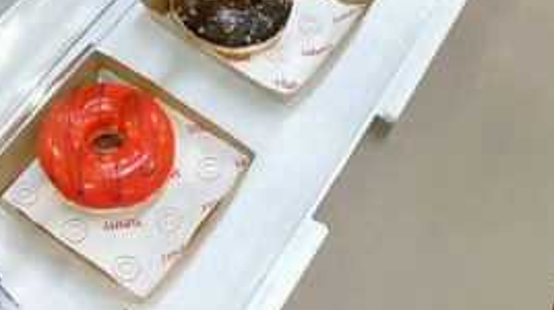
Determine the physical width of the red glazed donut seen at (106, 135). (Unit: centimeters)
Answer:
I'd estimate 9.1 cm.
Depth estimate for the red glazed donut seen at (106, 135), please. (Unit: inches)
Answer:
Depth: 19.5 in.
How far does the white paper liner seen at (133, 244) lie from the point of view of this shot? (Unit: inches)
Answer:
The camera is 19.1 in from the white paper liner seen at (133, 244).
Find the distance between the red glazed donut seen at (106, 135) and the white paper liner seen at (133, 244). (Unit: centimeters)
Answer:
My estimate is 7.6 cm.
